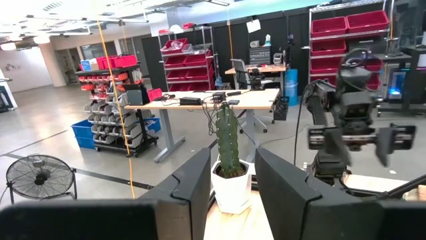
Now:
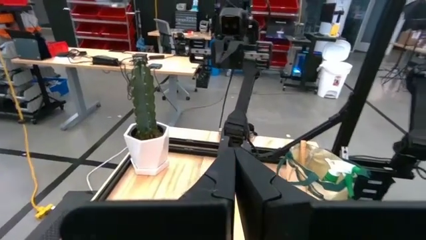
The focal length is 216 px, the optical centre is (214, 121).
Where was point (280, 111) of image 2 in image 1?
hidden
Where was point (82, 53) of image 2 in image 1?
[172, 96]
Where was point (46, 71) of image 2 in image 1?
[146, 113]
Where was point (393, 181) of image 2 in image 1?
out of view
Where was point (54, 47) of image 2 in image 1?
[152, 93]
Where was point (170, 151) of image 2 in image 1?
[253, 189]
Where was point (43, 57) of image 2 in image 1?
[144, 102]
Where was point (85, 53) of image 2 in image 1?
[174, 95]
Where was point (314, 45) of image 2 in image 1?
[417, 60]
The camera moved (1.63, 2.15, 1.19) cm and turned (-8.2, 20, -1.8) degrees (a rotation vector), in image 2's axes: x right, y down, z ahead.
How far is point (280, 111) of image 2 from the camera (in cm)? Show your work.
In image 1: hidden, so can't triangulate
Estimated depth ~ 328.7 cm
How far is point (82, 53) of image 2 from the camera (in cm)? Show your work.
In image 1: (172, 96)
Lens distortion: small
Without the rotation = (172, 96) rotated by (8.2, -20, 1.8) degrees = (83, 55)
Parallax in y = 55 - 53 = 2 px, too small to triangulate
Estimated depth ~ 243.5 cm
